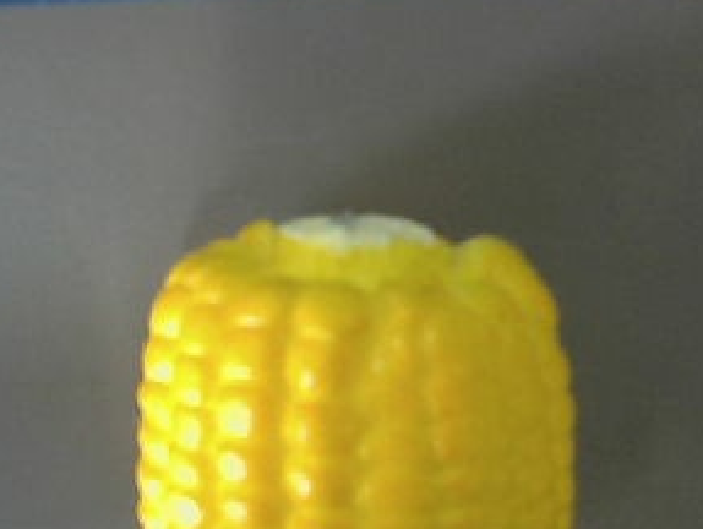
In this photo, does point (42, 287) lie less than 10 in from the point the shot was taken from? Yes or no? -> Yes
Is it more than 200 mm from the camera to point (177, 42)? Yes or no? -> No
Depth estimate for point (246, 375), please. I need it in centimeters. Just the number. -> 11.9
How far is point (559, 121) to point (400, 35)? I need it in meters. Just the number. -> 0.025
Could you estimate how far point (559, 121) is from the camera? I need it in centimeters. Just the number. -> 15.7
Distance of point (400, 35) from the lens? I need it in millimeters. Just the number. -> 152
